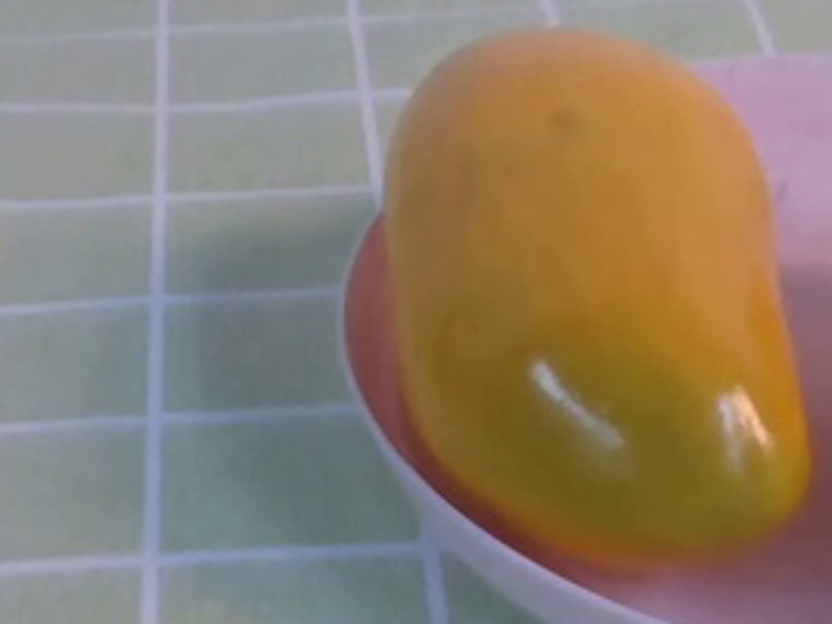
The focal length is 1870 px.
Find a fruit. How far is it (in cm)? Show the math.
Location: (588, 318)
Edges: (395, 329), (775, 269)
Size in the image = √((775 - 395)² + (329 - 269)²) = 385 px
Actual size ≈ 6.1 cm
Depth = focal length · actual size / size in the image = 1870 · 6.1 / 385 = 29.6 cm
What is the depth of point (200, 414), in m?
0.350
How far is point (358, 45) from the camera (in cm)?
45.9
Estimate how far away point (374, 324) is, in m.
0.348
